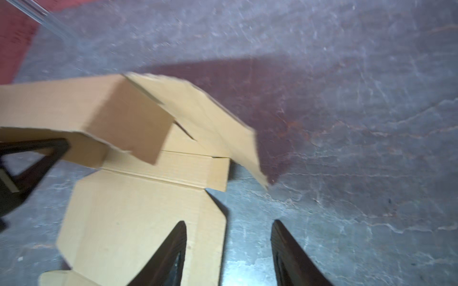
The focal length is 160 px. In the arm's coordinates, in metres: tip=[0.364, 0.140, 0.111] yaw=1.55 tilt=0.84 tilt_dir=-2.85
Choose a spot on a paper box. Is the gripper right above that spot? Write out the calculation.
Paper box: at (139, 223)
Spot straight below the gripper: (252, 213)
Offset right in the picture ≈ -0.156 m
Offset up in the picture ≈ -0.014 m
Picture right, in the arm's axes = (cos(yaw), sin(yaw)) = (cos(1.55), sin(1.55)) = (0.021, 1.000)
Picture up, in the arm's axes = (-sin(yaw), cos(yaw)) = (-1.000, 0.021)
Move = offset right × picture right + offset up × picture up = -0.156 × (0.021, 1.000) + (-0.014) × (-1.000, 0.021) = (0.011, -0.156) m
Goal = tip + move = (0.364, 0.140) + (0.011, -0.156) = (0.375, -0.016) m
Length of the move = √(0.011² + (-0.156)²) = 0.156 m
Lined up (within 0.02 m)? 0.156 ≥ 0.02, so no
